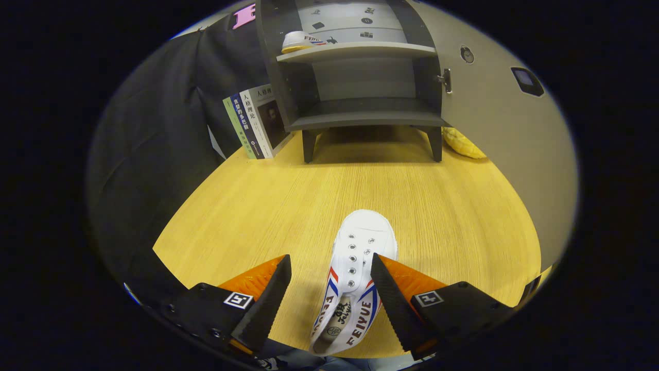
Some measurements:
<question>What is the depth value of the cabinet at (360,77)?
A: 631 millimetres B: 426 millimetres C: 935 millimetres D: 287 millimetres</question>
<answer>B</answer>
<question>Along the viewing direction, how far away is the spot at pixel (346,153)?
A: 595 millimetres B: 870 millimetres C: 407 millimetres</question>
<answer>C</answer>
<question>depth of the spot at pixel (239,173)
A: 625 millimetres B: 924 millimetres C: 423 millimetres D: 1366 millimetres</question>
<answer>C</answer>
<question>How far does the grained wooden bench at (267,205) lie from the point of view of this shot?
A: 206 millimetres B: 711 millimetres C: 470 millimetres D: 311 millimetres</question>
<answer>D</answer>
